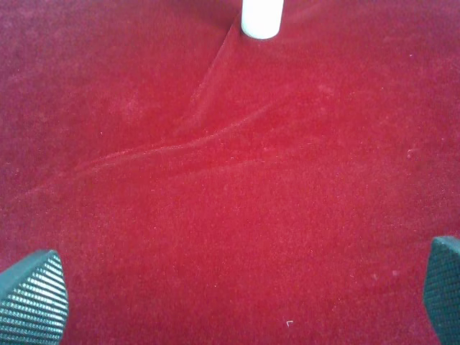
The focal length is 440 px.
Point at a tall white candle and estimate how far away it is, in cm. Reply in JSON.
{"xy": [260, 16], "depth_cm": 51.6}
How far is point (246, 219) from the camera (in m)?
0.403
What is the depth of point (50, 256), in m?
0.119
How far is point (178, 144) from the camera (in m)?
0.449
